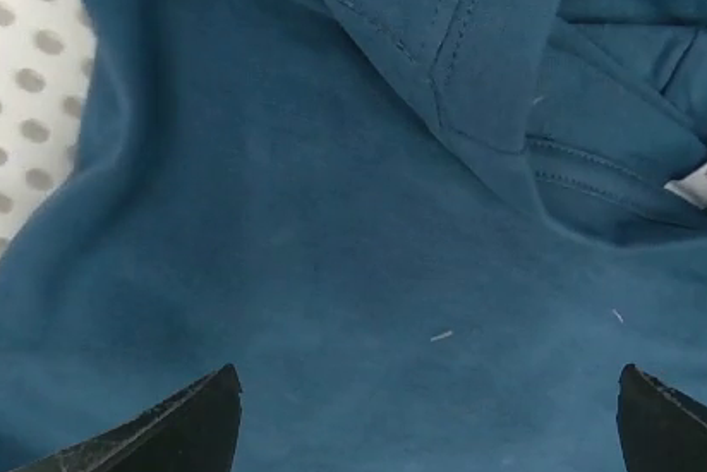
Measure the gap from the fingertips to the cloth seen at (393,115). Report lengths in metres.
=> Roughly 0.078m
